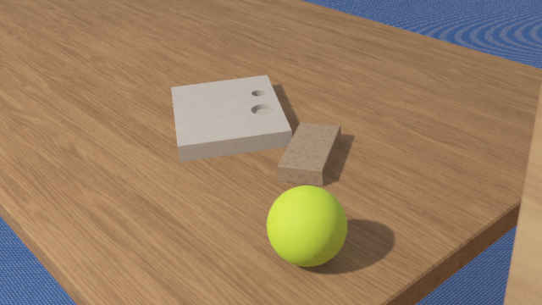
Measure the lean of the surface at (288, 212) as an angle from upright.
about 51°
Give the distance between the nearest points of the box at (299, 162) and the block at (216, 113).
about 0.004 m
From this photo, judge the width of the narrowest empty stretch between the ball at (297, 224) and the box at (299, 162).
about 0.075 m
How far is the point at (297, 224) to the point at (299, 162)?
about 0.152 m
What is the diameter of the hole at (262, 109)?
about 0.027 m
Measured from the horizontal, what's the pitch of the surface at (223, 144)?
about 89°
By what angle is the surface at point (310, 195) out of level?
about 8°
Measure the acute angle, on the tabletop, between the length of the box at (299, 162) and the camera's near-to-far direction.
about 18°
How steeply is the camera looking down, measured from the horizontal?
about 31°
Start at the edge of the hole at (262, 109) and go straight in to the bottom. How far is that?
about 0.007 m
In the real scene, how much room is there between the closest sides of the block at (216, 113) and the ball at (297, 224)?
about 0.155 m
